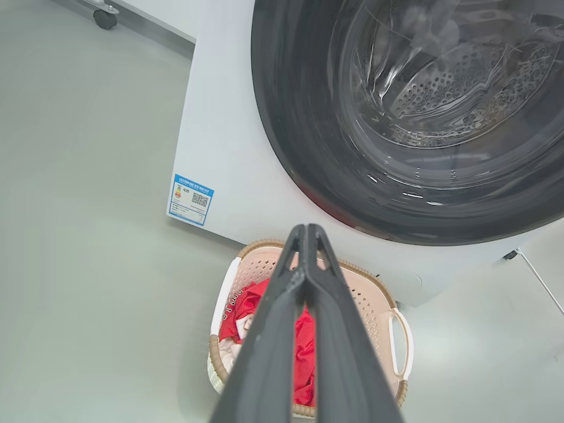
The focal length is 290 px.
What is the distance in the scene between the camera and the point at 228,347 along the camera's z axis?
0.46 meters

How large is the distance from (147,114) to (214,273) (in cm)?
48.5

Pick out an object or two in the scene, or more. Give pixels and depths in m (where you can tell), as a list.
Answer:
- dark round door (290, 106): 0.361 m
- red cloth (242, 305): 0.485 m
- blue label (191, 199): 0.539 m
- drum (455, 82): 0.352 m
- white handle (401, 344)
- grey floor (44, 247): 0.482 m

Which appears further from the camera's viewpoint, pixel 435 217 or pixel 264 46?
pixel 435 217

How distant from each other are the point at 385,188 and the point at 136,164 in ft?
1.79

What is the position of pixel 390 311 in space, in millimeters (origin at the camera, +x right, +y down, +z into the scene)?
(195, 178, 491)

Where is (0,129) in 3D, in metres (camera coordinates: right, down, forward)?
(-0.552, -0.161, 0.579)

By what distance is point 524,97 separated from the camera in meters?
0.34

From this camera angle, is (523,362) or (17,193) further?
(523,362)

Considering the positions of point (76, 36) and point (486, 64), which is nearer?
point (486, 64)

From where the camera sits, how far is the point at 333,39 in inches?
12.53

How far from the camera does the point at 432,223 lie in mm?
435

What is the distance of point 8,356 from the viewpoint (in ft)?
1.23

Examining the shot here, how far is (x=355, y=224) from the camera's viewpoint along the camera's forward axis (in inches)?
17.66

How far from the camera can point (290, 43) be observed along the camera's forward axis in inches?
12.45

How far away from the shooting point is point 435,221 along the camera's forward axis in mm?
433

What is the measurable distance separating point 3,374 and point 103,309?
0.444 ft

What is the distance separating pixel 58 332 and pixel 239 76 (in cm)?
43.8
